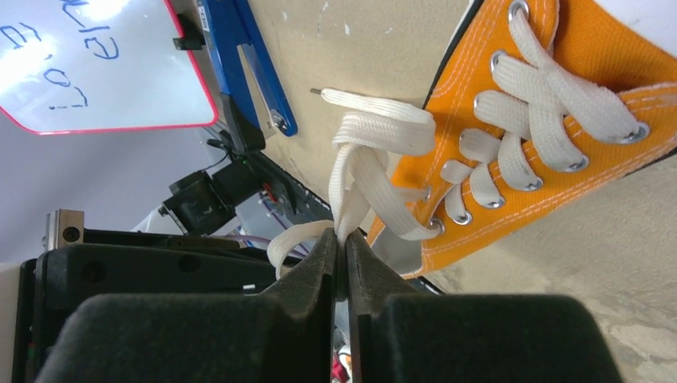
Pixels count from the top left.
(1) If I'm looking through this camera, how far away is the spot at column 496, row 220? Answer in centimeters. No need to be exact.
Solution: Estimated at 14cm.
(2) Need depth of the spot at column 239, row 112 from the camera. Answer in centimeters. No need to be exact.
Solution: The spot at column 239, row 112 sits about 33cm away.
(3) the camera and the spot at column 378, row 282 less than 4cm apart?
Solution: No
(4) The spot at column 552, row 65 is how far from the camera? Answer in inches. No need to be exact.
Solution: It's roughly 4in from the lens.
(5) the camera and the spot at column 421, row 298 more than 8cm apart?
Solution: No
